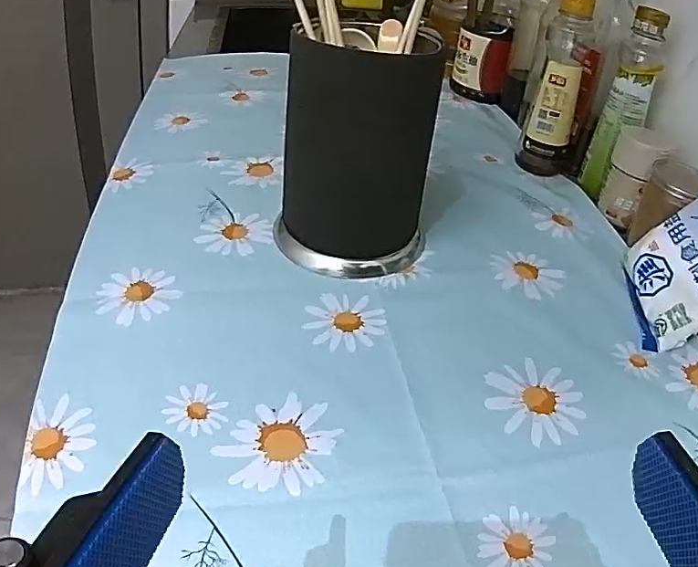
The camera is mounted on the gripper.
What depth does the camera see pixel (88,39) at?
120.0 cm
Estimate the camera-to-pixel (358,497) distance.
27.0 cm
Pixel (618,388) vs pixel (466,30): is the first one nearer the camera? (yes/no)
yes
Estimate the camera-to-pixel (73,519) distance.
8.1 cm
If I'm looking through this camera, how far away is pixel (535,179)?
55.9 cm
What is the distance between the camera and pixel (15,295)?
163.2 cm
